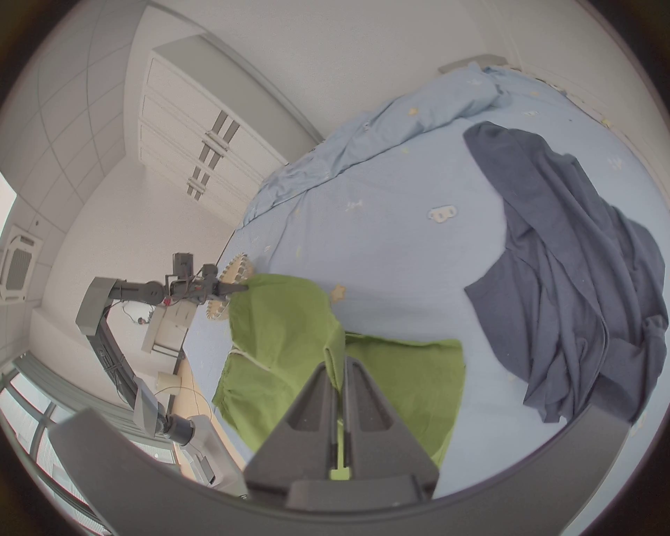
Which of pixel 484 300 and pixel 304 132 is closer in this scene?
pixel 484 300

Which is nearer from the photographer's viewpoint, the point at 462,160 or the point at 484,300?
the point at 484,300

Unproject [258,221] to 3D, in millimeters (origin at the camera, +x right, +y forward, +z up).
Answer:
(-447, 1000, 278)

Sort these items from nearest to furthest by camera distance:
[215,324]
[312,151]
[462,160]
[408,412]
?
[408,412] → [462,160] → [215,324] → [312,151]

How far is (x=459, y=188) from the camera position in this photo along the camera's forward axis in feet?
0.885

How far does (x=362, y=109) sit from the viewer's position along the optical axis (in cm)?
114.7

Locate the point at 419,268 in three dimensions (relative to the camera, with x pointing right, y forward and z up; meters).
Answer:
(0.129, 0.259, -0.001)

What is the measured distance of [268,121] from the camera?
3.645 ft

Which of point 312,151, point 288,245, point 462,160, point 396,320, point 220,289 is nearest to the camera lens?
point 396,320

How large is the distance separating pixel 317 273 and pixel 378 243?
15.0 cm

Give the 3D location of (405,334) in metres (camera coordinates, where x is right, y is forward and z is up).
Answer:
(0.096, 0.226, -0.089)

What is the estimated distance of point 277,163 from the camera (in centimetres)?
127.4

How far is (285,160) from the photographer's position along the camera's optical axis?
4.032 feet

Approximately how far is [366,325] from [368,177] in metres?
0.402

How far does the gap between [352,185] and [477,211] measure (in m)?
0.360

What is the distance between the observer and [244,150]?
46.73 inches

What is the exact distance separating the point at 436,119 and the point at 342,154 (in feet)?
1.095

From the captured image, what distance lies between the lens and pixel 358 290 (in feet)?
1.028

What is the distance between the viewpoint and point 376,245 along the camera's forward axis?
0.337m

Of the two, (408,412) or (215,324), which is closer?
(408,412)

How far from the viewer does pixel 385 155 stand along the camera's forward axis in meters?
0.487

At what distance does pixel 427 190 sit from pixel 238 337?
1.623ft

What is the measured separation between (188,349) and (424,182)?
1327 mm
